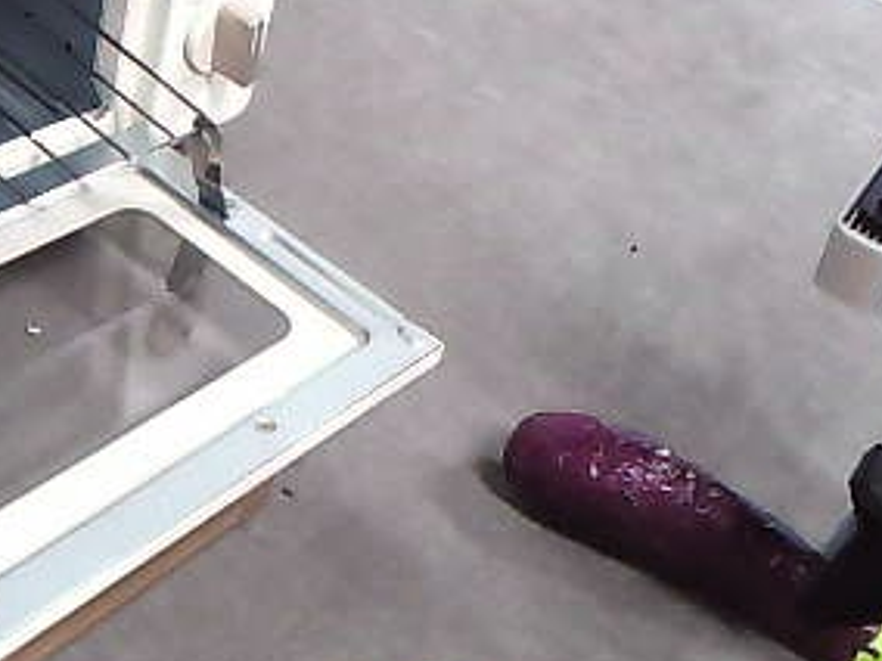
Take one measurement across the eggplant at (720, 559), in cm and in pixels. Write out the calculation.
Actual size ≈ 4.1 cm
Opposite edges: (699, 601), (751, 502)
Apparent size = √((751 − 699)² + (601 − 502)²) = 112 px
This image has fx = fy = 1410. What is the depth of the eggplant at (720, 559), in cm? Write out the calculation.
Distance from the camera = focal length × actual size / apparent size = 1410 × 4.1 / 112 = 51.6 cm
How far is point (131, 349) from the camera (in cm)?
54.6
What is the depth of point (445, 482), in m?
0.54
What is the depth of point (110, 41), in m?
0.53
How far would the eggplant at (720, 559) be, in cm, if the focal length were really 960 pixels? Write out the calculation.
Distance from the camera = focal length × actual size / apparent size = 960 × 4.1 / 112 = 35.1 cm
